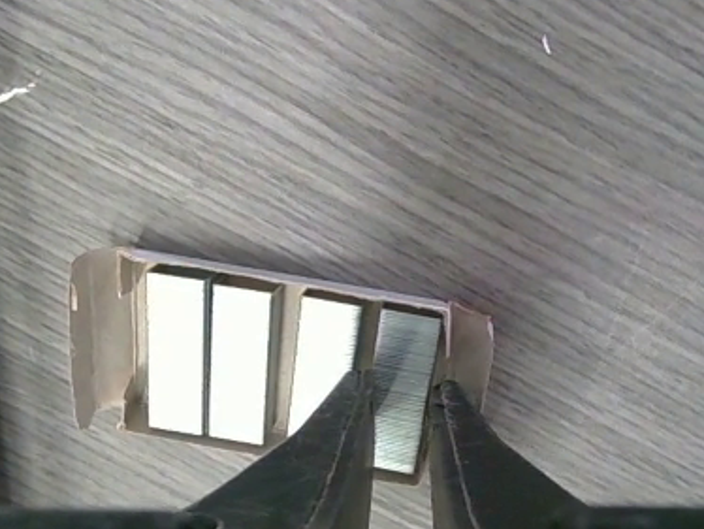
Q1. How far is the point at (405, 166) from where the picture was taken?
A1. In camera coordinates, the point at (405, 166) has a depth of 14.3 centimeters.

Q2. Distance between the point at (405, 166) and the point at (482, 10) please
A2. The 3D distance between the point at (405, 166) and the point at (482, 10) comes to 3.1 centimeters.

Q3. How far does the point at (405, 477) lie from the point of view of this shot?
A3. The distance from the camera to the point at (405, 477) is 16.0 centimeters.

